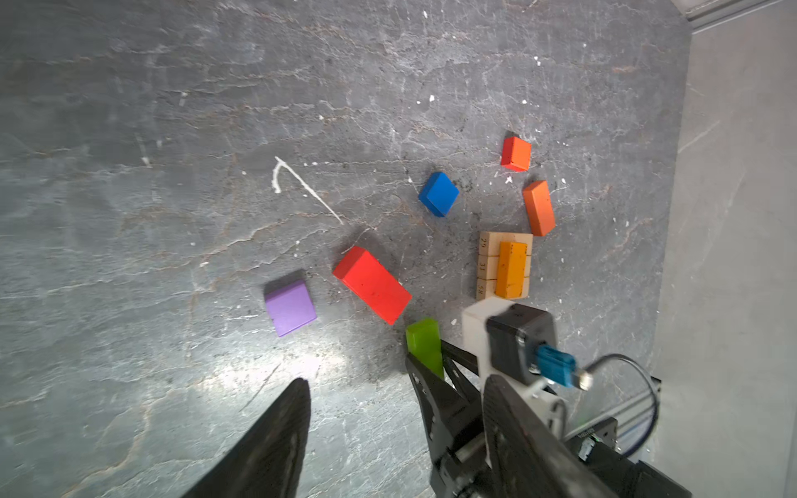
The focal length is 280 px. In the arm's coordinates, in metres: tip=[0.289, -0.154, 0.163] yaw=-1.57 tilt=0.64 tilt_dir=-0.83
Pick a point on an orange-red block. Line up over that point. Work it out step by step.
Orange-red block: pixel (361, 272)
Where the gripper would land: (308, 298)
Error right in the picture ~ 0.037 m
Error up in the picture ~ 0.018 m
Picture right, in the arm's axes = (cos(yaw), sin(yaw)) = (cos(-1.57), sin(-1.57)) = (0.001, -1.000)
Picture up, in the arm's axes = (-sin(yaw), cos(yaw)) = (1.000, 0.001)
Move = error right * picture right + error up * picture up = 0.037 * (0.001, -1.000) + 0.018 * (1.000, 0.001) = (0.018, -0.037) m
Goal = tip + move = (0.289, -0.154) + (0.018, -0.037) = (0.307, -0.191) m
Distance to move = sqrt(0.018**2 + (-0.037)**2) = 0.041 m
Lined up before moving (within 0.02 m)? 0.041 >= 0.02, so no
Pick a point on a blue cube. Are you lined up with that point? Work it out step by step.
Blue cube: pixel (438, 194)
Where the gripper would land: (308, 298)
Error right in the picture ~ 0.121 m
Error up in the picture ~ 0.079 m
Picture right, in the arm's axes = (cos(yaw), sin(yaw)) = (cos(-1.57), sin(-1.57)) = (0.001, -1.000)
Picture up, in the arm's axes = (-sin(yaw), cos(yaw)) = (1.000, 0.001)
Move = error right * picture right + error up * picture up = 0.121 * (0.001, -1.000) + 0.079 * (1.000, 0.001) = (0.079, -0.121) m
Goal = tip + move = (0.289, -0.154) + (0.079, -0.121) = (0.368, -0.275) m
Distance to move = sqrt(0.079**2 + (-0.121)**2) = 0.145 m
Lined up (within 0.02 m)? 0.145 >= 0.02, so no
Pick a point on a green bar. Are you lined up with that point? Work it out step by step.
Green bar: pixel (421, 333)
Where the gripper would land: (308, 298)
Error right in the picture ~ 0.099 m
Error up in the picture ~ -0.041 m
Picture right, in the arm's axes = (cos(yaw), sin(yaw)) = (cos(-1.57), sin(-1.57)) = (0.001, -1.000)
Picture up, in the arm's axes = (-sin(yaw), cos(yaw)) = (1.000, 0.001)
Move = error right * picture right + error up * picture up = 0.099 * (0.001, -1.000) + (-0.041) * (1.000, 0.001) = (-0.041, -0.099) m
Goal = tip + move = (0.289, -0.154) + (-0.041, -0.099) = (0.248, -0.253) m
Distance to move = sqrt((-0.041)**2 + (-0.099)**2) = 0.107 m
Lined up (within 0.02 m)? 0.107 >= 0.02, so no
